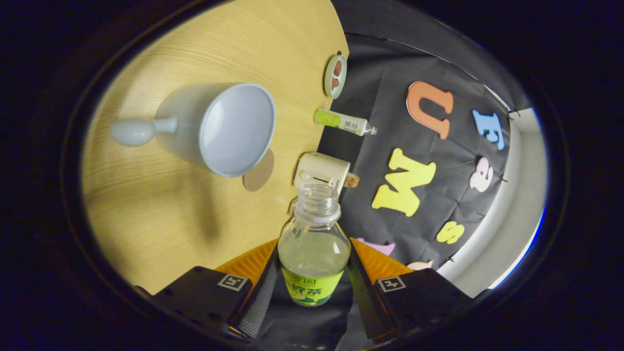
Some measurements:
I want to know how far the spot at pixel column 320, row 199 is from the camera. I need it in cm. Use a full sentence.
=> The z-distance from the camera to the spot at pixel column 320, row 199 is 10.6 centimeters.
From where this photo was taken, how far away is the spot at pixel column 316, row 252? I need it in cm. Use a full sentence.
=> The estimated depth of the spot at pixel column 316, row 252 from the camera is 10.5 centimeters.
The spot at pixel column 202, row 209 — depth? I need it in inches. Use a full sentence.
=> The range from the camera to the spot at pixel column 202, row 209 is 6.7 inches.
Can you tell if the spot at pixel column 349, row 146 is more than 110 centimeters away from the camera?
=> no
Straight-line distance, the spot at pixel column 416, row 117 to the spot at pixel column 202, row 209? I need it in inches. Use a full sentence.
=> The distance of the spot at pixel column 416, row 117 from the spot at pixel column 202, row 209 is about 33.1 inches.
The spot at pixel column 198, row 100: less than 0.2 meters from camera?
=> yes
